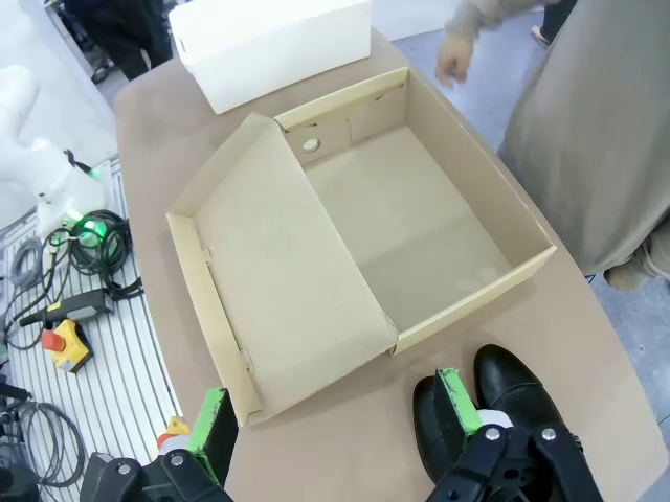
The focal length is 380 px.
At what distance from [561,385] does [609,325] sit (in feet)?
0.337

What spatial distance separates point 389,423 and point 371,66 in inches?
22.70

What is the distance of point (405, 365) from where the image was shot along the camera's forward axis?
44.8 cm

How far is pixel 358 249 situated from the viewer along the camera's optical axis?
516 millimetres

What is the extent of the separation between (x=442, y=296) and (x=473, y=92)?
1514 mm

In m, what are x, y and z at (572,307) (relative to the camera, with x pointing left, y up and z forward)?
(-0.311, -0.056, 0.412)

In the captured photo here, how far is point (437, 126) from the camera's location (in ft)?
1.578

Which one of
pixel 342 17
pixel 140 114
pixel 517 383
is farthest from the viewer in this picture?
pixel 140 114

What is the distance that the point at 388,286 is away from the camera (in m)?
0.489

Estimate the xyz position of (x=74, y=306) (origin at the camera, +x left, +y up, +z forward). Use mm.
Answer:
(452, -78, 587)

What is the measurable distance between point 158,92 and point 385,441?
0.814 m

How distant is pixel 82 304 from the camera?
1.923 feet

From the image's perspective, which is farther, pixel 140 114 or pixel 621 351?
pixel 140 114

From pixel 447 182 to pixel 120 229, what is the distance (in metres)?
0.580

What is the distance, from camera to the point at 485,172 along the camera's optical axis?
427 millimetres

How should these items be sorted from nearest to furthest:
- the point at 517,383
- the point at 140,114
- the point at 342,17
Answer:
the point at 517,383 < the point at 342,17 < the point at 140,114

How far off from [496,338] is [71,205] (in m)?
0.801

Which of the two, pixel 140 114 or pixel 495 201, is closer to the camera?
pixel 495 201

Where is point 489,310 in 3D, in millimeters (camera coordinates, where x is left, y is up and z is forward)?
(-203, -58, 443)

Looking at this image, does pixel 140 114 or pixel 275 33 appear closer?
pixel 275 33

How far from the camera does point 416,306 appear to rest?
0.470m

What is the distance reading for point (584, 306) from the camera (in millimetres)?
408

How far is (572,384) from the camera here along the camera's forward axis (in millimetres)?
381
